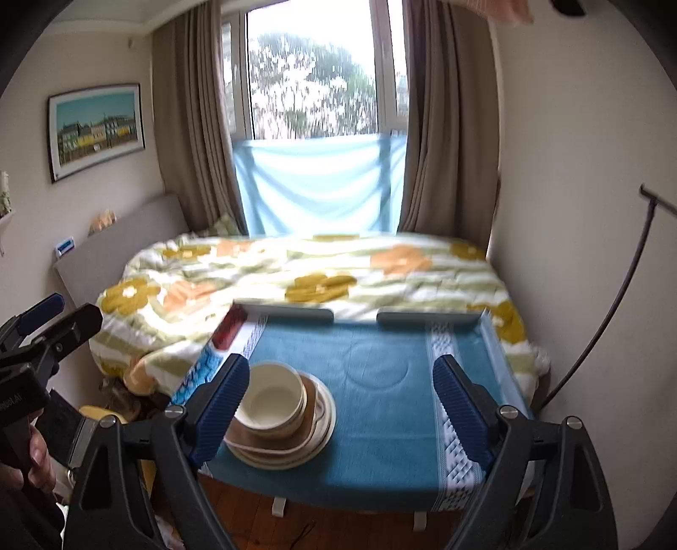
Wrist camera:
farther object (the surface at 140,160 | the surface at 435,453): the surface at 140,160
front-most of the surface at 268,349, the surface at 279,398: the surface at 279,398
the surface at 447,221 distance from viewpoint: 55.6 in
the surface at 272,176 distance to camera: 61.7 in
distance from camera to the surface at 264,400: 14.7 in
